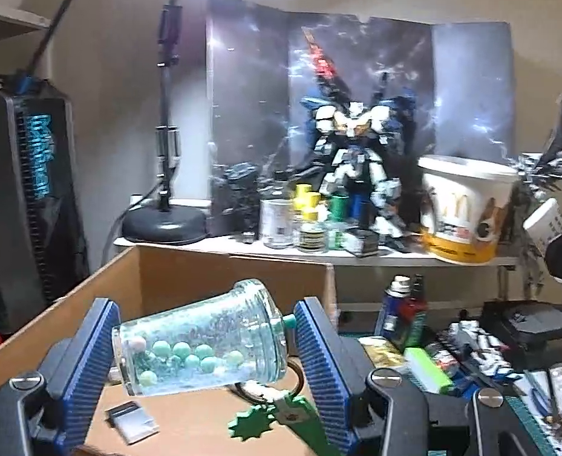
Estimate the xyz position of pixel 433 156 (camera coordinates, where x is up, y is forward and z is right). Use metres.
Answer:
(0.130, 0.661, 0.294)

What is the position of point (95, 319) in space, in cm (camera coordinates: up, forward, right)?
(-2.8, 9.7, -5.3)

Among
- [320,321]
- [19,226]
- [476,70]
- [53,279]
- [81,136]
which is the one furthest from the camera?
[81,136]

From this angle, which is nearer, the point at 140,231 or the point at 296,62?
the point at 140,231

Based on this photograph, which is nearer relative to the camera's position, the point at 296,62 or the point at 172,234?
the point at 172,234

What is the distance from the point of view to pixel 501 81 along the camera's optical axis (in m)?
0.54

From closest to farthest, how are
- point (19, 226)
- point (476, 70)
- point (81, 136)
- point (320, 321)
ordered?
point (320, 321) → point (19, 226) → point (476, 70) → point (81, 136)

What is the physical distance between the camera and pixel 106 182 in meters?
0.66

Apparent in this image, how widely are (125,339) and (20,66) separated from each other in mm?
780

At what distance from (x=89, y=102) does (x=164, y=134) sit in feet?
0.68

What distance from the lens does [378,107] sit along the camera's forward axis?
52.8 centimetres

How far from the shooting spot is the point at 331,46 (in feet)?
2.01

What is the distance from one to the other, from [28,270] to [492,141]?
0.79 meters

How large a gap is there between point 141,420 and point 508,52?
2.549ft

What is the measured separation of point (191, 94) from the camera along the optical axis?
617 millimetres

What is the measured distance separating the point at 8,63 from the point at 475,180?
2.930ft

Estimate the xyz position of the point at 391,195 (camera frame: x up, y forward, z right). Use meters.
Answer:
(0.046, 0.529, 0.163)

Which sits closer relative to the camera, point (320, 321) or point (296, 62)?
point (320, 321)

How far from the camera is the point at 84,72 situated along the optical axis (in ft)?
1.95

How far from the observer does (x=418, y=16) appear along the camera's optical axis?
60.2 cm

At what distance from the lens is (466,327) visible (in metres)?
0.54

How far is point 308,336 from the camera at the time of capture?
0.354 ft

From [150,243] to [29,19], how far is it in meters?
0.45
